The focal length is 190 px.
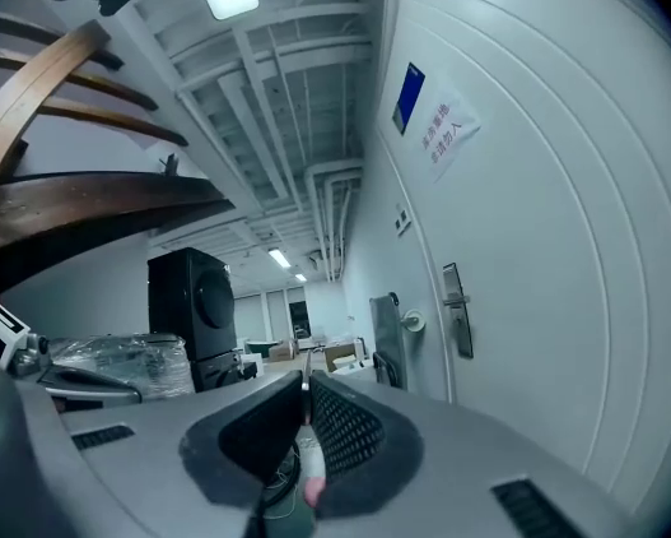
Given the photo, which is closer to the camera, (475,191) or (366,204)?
(475,191)

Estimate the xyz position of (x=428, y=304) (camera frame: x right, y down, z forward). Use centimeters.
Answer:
(47.3, 17.4, 94.0)

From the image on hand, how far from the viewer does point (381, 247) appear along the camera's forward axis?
1594 mm

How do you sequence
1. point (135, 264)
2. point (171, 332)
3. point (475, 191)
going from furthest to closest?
1. point (135, 264)
2. point (171, 332)
3. point (475, 191)

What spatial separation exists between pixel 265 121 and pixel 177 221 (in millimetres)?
1732

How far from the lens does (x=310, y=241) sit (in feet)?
11.009

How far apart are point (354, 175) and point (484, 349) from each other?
5.420 ft

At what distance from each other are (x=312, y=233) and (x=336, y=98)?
2160mm

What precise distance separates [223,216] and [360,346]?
3.029 m

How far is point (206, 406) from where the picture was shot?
54 mm

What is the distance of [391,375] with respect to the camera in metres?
0.996

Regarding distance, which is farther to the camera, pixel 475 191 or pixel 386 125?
pixel 386 125

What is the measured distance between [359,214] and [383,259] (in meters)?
0.774

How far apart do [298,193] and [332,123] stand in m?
0.809

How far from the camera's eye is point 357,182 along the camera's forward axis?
6.093 feet

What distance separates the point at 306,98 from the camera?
1029 millimetres

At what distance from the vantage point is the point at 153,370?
48.3 cm

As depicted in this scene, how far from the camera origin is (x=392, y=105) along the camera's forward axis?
735 mm

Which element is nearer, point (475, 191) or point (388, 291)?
point (475, 191)

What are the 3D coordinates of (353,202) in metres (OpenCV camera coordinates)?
(0.226, -0.812, 2.302)

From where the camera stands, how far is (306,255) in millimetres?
3766

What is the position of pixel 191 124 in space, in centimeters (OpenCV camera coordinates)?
(-89.4, -95.8, 87.7)

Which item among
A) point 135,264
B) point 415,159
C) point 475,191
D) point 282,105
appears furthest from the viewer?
point 135,264
